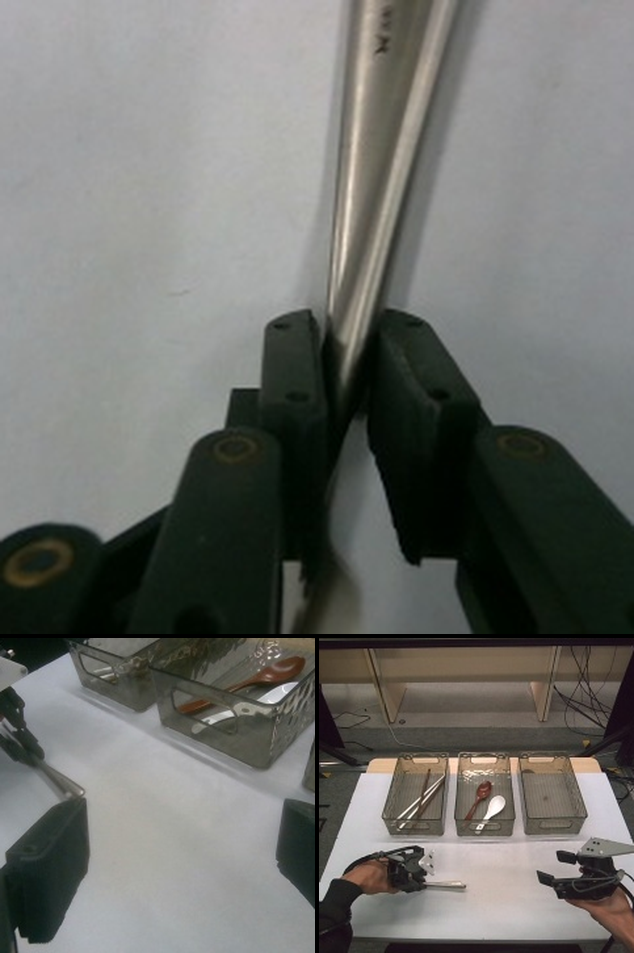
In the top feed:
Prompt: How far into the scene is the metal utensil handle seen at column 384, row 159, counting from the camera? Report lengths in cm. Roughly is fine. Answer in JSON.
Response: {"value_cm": 9}

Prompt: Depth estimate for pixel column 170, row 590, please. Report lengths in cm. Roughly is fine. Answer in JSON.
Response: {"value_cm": 5}

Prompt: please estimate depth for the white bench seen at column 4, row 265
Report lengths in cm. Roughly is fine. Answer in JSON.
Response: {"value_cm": 11}

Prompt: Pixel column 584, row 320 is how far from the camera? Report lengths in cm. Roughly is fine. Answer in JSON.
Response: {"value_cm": 11}

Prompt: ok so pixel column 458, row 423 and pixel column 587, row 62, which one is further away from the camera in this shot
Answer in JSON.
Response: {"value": "pixel column 587, row 62"}

